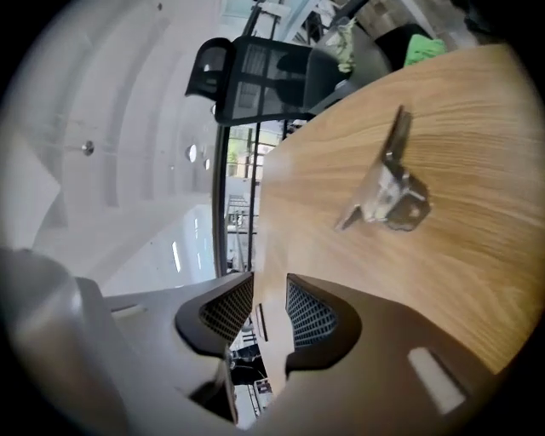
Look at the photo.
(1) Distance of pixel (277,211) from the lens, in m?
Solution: About 0.464 meters from the camera.
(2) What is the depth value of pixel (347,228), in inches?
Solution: About 6.9 inches.
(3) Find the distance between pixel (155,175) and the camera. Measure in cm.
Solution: 336.6 centimeters from the camera.
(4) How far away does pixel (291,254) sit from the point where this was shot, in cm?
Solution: That's 34.5 centimeters.
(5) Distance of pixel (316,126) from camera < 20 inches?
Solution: yes
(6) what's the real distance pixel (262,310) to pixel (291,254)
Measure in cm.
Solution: I get 50.6 centimeters.
